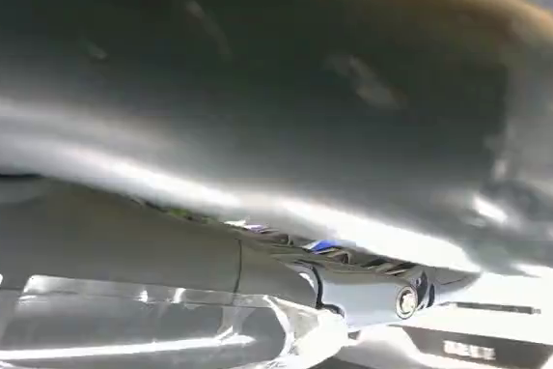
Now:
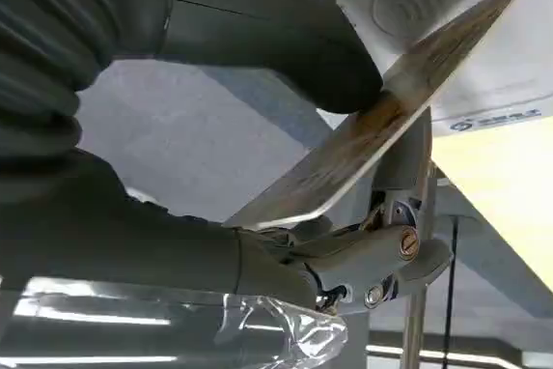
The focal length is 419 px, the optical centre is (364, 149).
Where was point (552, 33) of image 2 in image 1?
out of view
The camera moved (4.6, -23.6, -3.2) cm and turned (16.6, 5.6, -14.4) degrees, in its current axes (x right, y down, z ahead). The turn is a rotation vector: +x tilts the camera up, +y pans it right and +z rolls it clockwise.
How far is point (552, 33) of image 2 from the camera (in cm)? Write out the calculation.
In image 1: out of view, so can't triangulate
Estimated depth ≈ 12.3 cm
